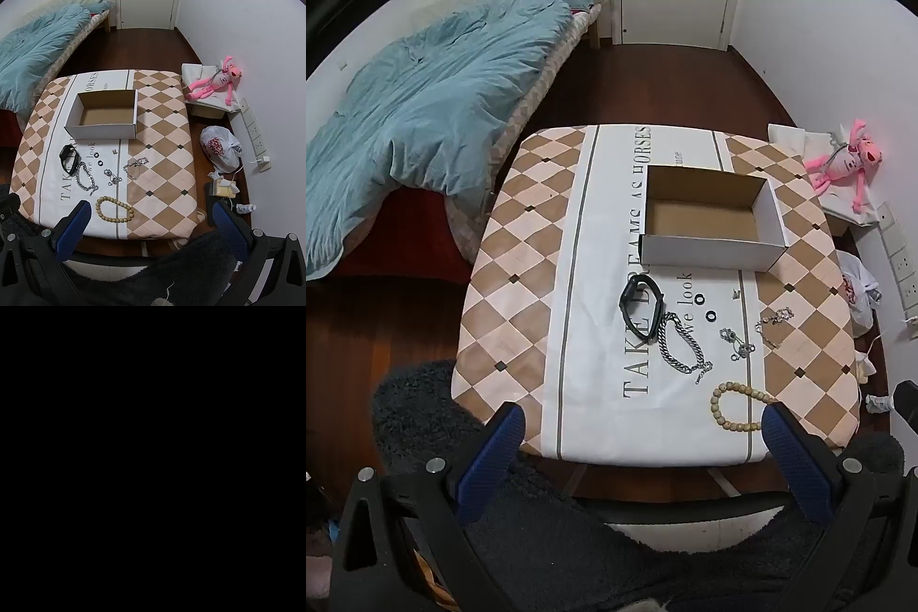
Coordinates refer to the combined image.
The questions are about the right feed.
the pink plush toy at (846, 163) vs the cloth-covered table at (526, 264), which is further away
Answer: pink plush toy
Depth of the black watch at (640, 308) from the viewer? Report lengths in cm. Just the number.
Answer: 35.9
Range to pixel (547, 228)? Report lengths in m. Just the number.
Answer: 0.413
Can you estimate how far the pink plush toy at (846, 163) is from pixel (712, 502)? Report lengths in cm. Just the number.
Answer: 104.2
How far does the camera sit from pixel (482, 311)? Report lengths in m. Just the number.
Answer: 0.373
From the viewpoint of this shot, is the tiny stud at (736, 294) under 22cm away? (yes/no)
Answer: No
